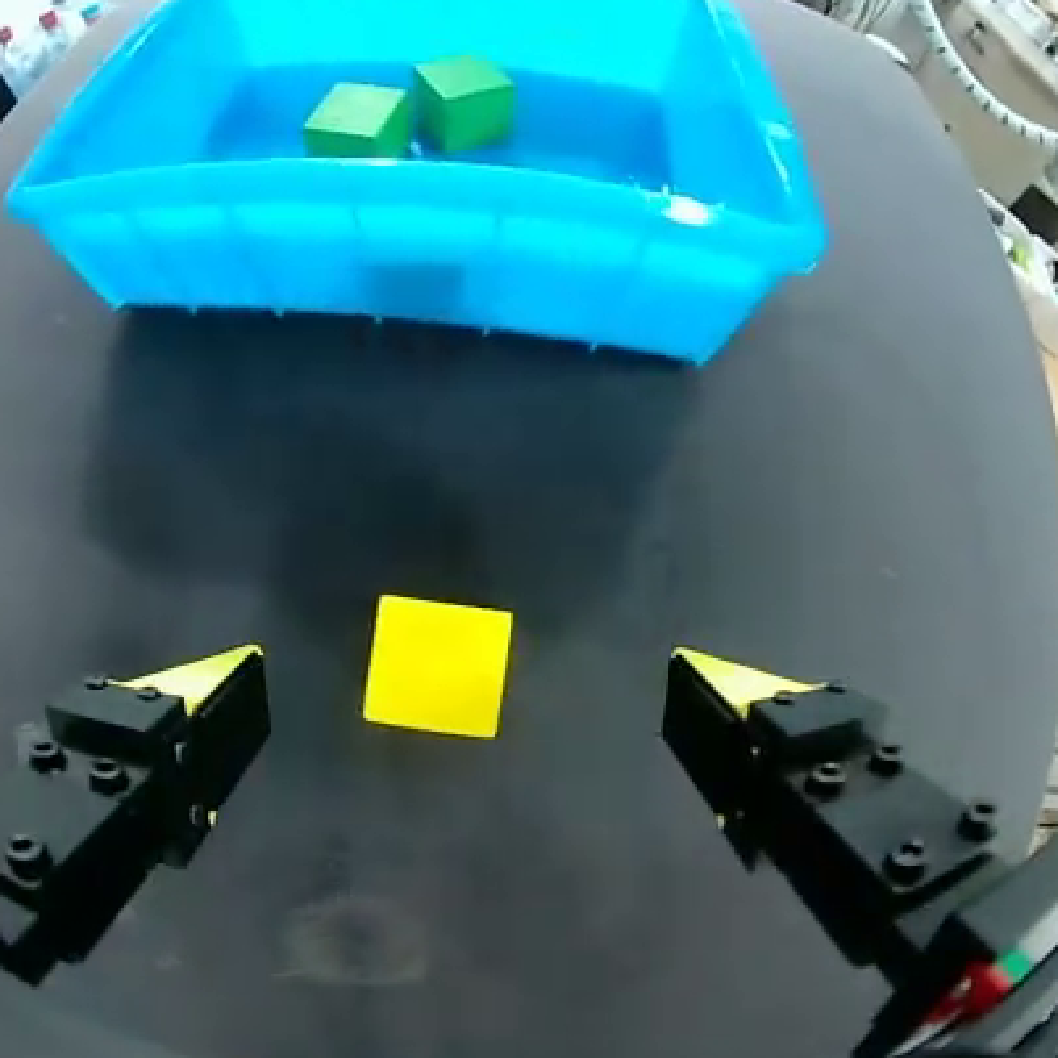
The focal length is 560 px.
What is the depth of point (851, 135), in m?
0.23
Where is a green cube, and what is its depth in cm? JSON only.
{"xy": [361, 122], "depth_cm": 16.2}
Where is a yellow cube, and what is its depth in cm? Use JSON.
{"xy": [435, 654], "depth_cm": 11.9}
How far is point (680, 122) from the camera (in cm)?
18.6
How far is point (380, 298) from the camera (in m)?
0.16
